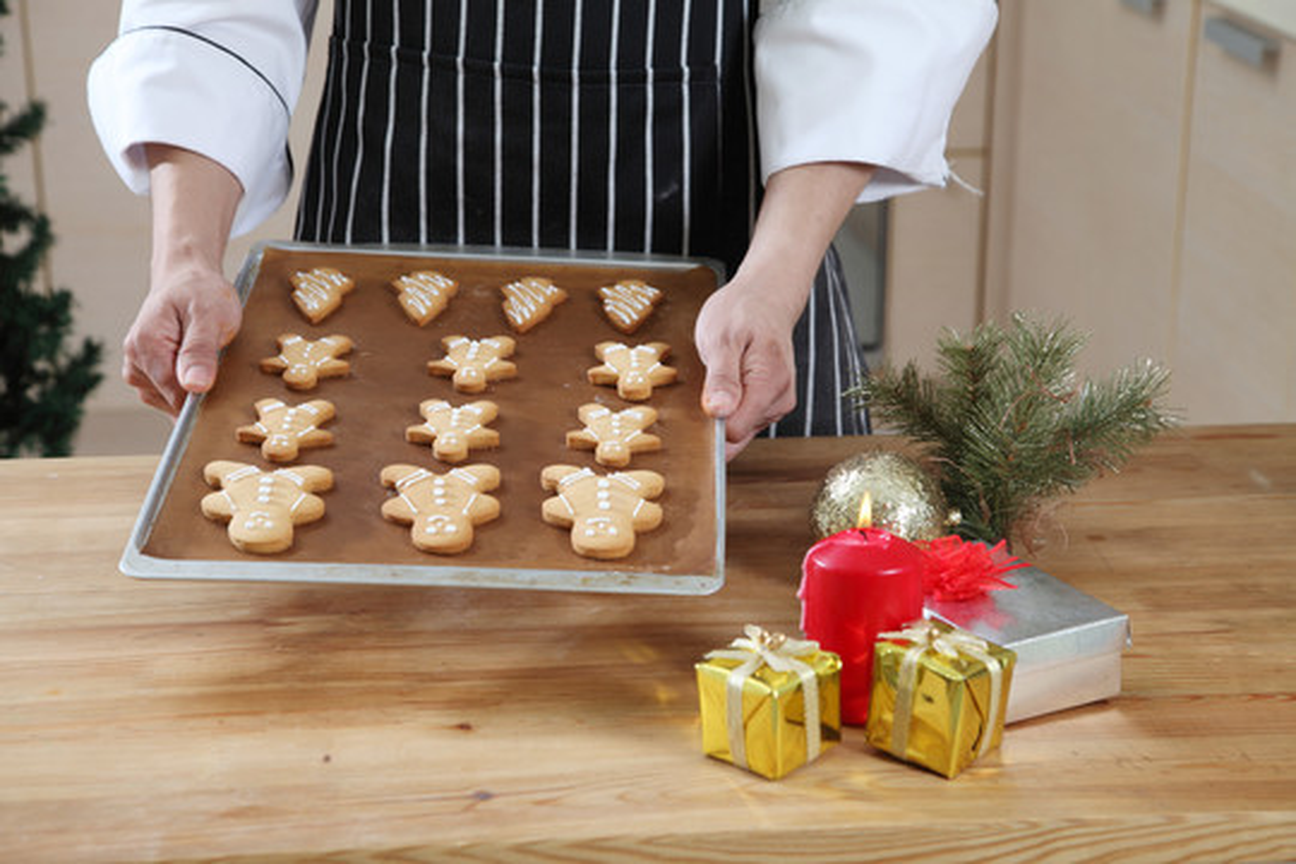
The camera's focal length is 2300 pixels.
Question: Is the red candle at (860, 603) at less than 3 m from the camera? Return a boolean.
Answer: true

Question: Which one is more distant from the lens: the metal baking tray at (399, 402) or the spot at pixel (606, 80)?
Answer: spot at pixel (606, 80)

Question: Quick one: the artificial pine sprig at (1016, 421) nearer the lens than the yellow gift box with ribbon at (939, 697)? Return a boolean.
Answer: false

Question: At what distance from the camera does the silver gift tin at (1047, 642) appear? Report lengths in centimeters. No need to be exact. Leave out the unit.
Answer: 147

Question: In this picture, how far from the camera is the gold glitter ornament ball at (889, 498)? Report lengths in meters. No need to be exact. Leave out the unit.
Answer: 1.63

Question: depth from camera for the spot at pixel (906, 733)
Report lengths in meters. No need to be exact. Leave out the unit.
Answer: 1.42

